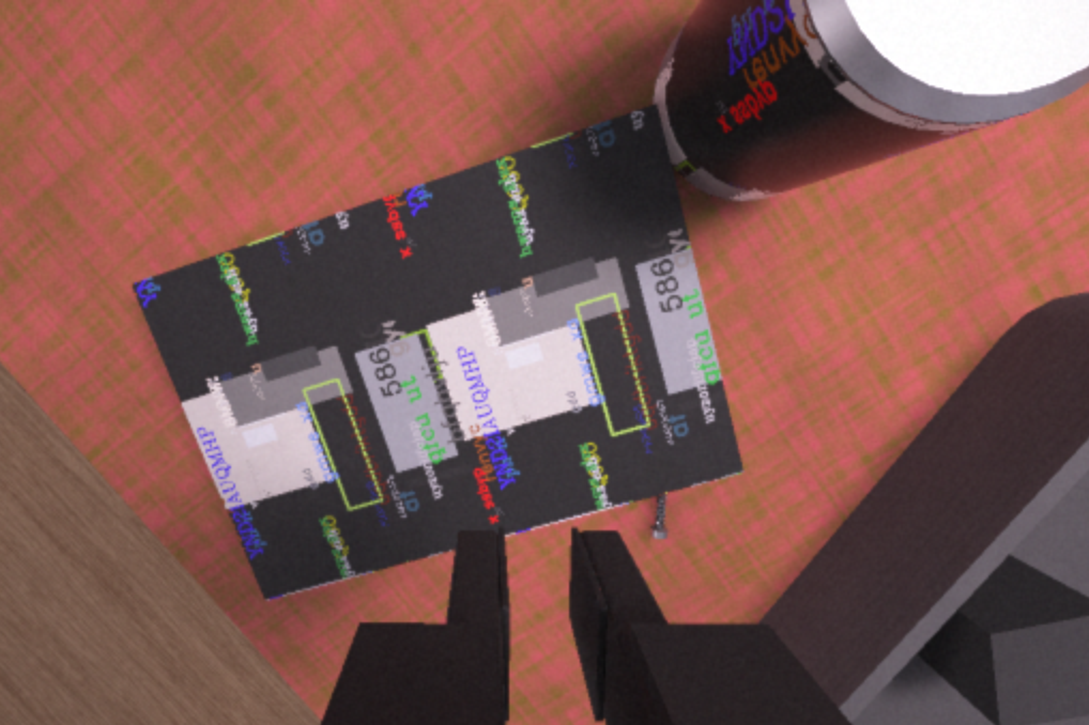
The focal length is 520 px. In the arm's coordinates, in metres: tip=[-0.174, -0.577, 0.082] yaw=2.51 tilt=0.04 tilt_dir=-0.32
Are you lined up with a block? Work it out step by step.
Block: at (1028, 649)
Going straight down, the gripper lands at: (522, 430)
Error right in the image ≈ 0.185 m
Error up in the image ≈ -0.074 m
Image right, in the arm's axes = (cos(yaw), sin(yaw)) = (cos(2.51), sin(2.51)) = (-0.807, 0.590)
Image up, in the arm's axes = (-sin(yaw), cos(yaw)) = (-0.590, -0.807)
Move = error right × image right + error up × image up = 0.185 × (-0.807, 0.590) + (-0.074) × (-0.590, -0.807) = (-0.106, 0.169) m
Target = tip + move = (-0.174, -0.577) + (-0.106, 0.169) = (-0.280, -0.408) m
Length of the move = √((-0.106)² + 0.169²) = 0.199 m
Lined up (within 0.02 m)? 0.199 ≥ 0.02, so no
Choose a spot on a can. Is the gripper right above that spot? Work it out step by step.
Can: at (867, 80)
Going straight down, the gripper lands at: (522, 430)
Error right in the image ≈ 0.065 m
Error up in the image ≈ 0.097 m
Image right, in the arm's axes = (cos(yaw), sin(yaw)) = (cos(2.51), sin(2.51)) = (-0.807, 0.590)
Image up, in the arm's axes = (-sin(yaw), cos(yaw)) = (-0.590, -0.807)
Move = error right × image right + error up × image up = 0.065 × (-0.807, 0.590) + 0.097 × (-0.590, -0.807) = (-0.110, -0.040) m
Target = tip + move = (-0.174, -0.577) + (-0.110, -0.040) = (-0.284, -0.617) m
Length of the move = √((-0.110)² + (-0.040)²) = 0.117 m
Lined up (within 0.02 m)? 0.117 ≥ 0.02, so no
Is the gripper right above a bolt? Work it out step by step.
Bolt: at (660, 520)
Going straight down, the gripper lands at: (522, 430)
Error right in the image ≈ 0.062 m
Error up in the image ≈ -0.045 m
Image right, in the arm's axes = (cos(yaw), sin(yaw)) = (cos(2.51), sin(2.51)) = (-0.807, 0.590)
Image up, in the arm's axes = (-sin(yaw), cos(yaw)) = (-0.590, -0.807)
Move = error right × image right + error up × image up = 0.062 × (-0.807, 0.590) + (-0.045) × (-0.590, -0.807) = (-0.023, 0.073) m
Target = tip + move = (-0.174, -0.577) + (-0.023, 0.073) = (-0.197, -0.504) m
Length of the move = √((-0.023)² + 0.073²) = 0.077 m
Lined up (within 0.02 m)? 0.077 ≥ 0.02, so no
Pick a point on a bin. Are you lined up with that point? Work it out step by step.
Bin: at (978, 514)
Going straight down, the gripper lands at: (522, 430)
Error right in the image ≈ 0.160 m
Error up in the image ≈ -0.022 m
Image right, in the arm's axes = (cos(yaw), sin(yaw)) = (cos(2.51), sin(2.51)) = (-0.807, 0.590)
Image up, in the arm's axes = (-sin(yaw), cos(yaw)) = (-0.590, -0.807)
Move = error right × image right + error up × image up = 0.160 × (-0.807, 0.590) + (-0.022) × (-0.590, -0.807) = (-0.116, 0.112) m
Target = tip + move = (-0.174, -0.577) + (-0.116, 0.112) = (-0.290, -0.465) m
Length of the move = √((-0.116)² + 0.112²) = 0.161 m
Lined up (within 0.02 m)? 0.161 ≥ 0.02, so no
